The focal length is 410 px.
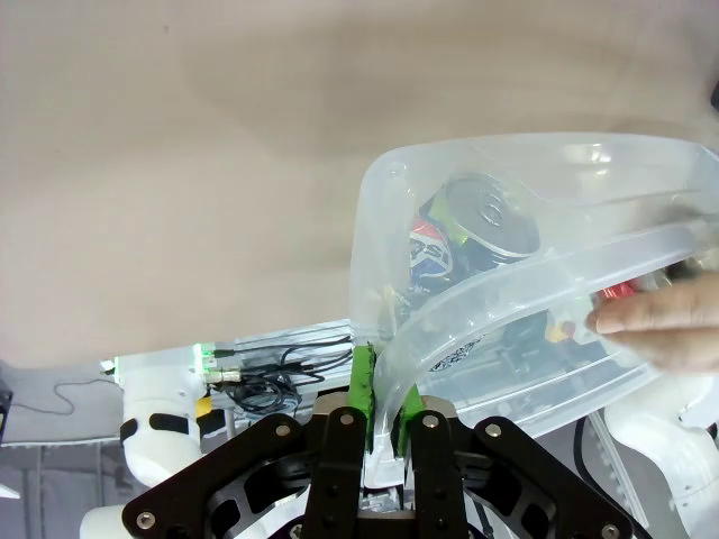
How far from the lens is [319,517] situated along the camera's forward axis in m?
0.075

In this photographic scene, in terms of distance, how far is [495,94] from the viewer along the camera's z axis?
29.1 centimetres

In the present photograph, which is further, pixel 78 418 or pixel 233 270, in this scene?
pixel 78 418

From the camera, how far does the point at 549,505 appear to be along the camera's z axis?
3.04 inches

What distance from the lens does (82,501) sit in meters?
2.135

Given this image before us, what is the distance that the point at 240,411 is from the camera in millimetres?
832

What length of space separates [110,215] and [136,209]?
23 millimetres

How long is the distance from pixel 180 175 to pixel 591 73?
355 mm

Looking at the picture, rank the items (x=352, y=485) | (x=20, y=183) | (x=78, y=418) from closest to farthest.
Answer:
(x=352, y=485), (x=20, y=183), (x=78, y=418)

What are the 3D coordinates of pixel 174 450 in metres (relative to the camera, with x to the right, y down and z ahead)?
(-0.238, 0.226, 0.455)

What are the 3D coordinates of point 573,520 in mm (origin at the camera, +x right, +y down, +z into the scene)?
(47, 54, 69)

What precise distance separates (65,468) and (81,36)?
11.012 ft

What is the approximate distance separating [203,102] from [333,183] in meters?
0.123

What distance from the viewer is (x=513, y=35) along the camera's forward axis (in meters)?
0.252

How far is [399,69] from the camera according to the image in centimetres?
25.9

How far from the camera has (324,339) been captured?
761 millimetres

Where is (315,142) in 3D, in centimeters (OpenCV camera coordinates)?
(-3.3, -9.8, 28.8)

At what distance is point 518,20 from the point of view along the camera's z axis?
0.243 m

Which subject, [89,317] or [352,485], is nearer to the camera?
[352,485]

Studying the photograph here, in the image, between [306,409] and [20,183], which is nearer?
[20,183]

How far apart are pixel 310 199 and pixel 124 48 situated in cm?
18.7

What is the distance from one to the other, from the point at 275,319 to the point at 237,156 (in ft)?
0.678

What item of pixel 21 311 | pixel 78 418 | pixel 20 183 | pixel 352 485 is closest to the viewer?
pixel 352 485
